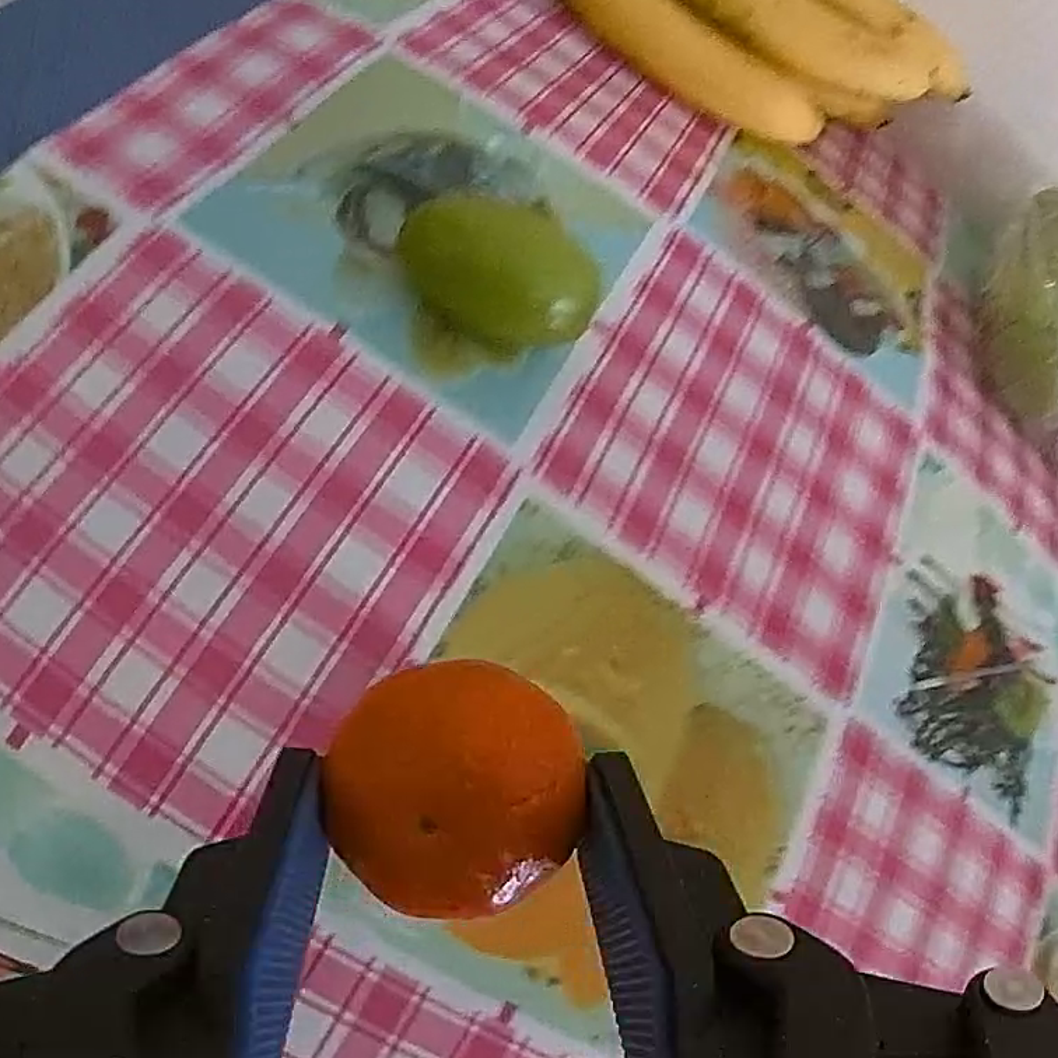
Q1. Roughly how long would you say the green fruit near 494,270 is? Answer in a sentence.
A1. The longest visible dimension of the green fruit near 494,270 is 0.056 m.

Q2. How far should the jaws open to grab the orange near 455,770? Answer in a sentence.
A2. For the orange near 455,770, the width is 0.033 m.

Q3. Work out how far the orange near 455,770 is from the camera's viewpoint. Answer in a sentence.
A3. Seen from the camera, the orange near 455,770 lies at a depth of 0.102 m.

